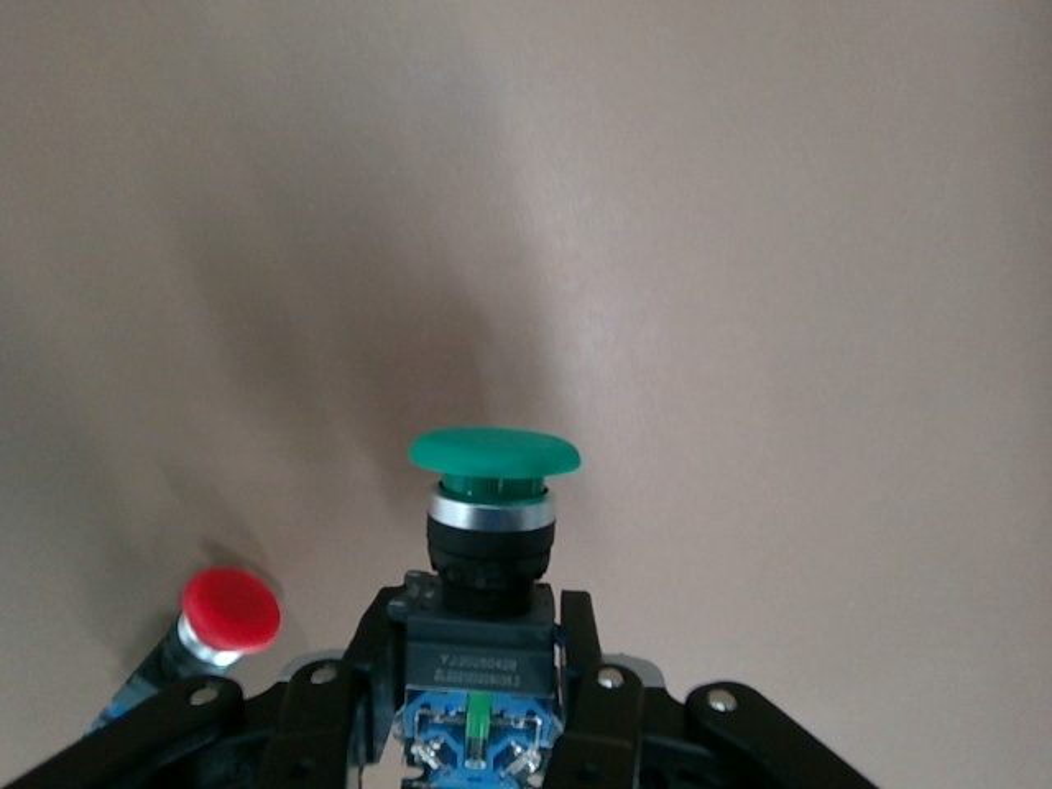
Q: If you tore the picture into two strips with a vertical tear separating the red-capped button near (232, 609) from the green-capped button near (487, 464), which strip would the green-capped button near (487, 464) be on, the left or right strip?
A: right
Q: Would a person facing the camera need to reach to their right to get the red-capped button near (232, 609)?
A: yes
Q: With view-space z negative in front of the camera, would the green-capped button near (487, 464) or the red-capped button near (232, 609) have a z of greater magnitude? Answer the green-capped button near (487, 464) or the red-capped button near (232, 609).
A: the red-capped button
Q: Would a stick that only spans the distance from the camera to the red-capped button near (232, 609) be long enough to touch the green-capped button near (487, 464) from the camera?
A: yes
